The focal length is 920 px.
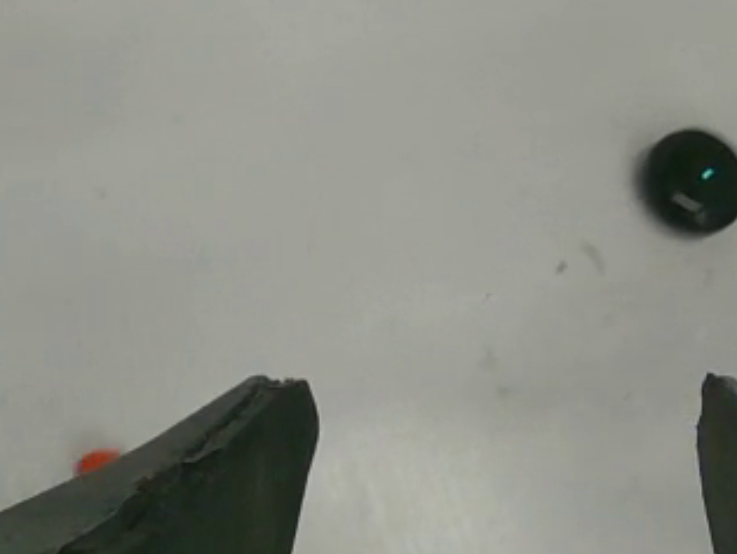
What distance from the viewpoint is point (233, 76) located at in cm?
38.5

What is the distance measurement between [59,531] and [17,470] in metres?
0.266

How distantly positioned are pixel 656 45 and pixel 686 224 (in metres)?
0.094

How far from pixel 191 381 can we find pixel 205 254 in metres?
0.049

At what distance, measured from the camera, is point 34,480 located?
1.096 ft

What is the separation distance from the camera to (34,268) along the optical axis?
353mm

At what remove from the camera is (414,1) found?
408mm

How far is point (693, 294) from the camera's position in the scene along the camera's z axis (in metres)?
0.392

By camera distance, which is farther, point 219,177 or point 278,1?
point 278,1

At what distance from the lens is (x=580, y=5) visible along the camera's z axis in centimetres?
42.2

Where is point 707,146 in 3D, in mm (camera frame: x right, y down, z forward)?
(148, -57, 388)

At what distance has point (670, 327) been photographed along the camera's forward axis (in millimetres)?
386

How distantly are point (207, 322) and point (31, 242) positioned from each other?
6.9cm

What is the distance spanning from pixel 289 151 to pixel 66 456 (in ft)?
0.465

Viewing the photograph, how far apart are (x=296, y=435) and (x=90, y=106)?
260 mm

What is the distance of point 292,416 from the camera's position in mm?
144

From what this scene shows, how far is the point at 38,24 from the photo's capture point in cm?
37.8

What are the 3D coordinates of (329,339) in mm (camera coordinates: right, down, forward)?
(-14, 24, 362)

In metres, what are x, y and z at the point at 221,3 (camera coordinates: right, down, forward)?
(-0.059, -0.113, 0.393)
